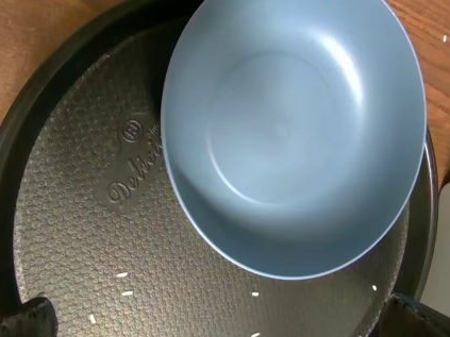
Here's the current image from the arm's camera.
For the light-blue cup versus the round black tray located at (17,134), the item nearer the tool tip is the round black tray.
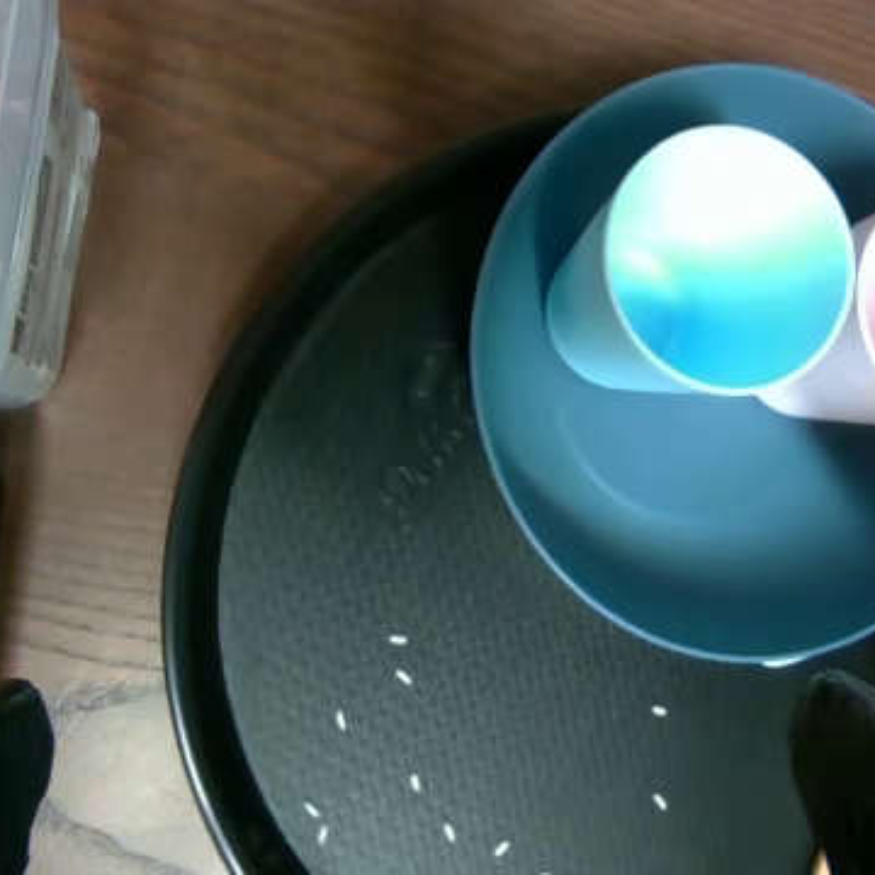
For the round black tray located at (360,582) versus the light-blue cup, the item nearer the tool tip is the round black tray.
